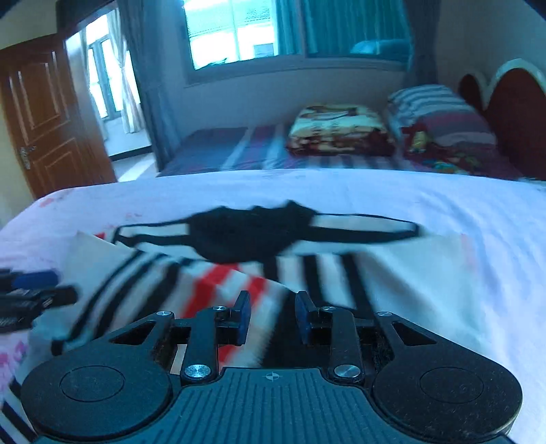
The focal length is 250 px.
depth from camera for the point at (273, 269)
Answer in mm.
231
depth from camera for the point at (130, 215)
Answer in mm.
353
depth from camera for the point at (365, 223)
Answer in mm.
270
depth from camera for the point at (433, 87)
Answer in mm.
1068
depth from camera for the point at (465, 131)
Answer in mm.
844
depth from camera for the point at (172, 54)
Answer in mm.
1344
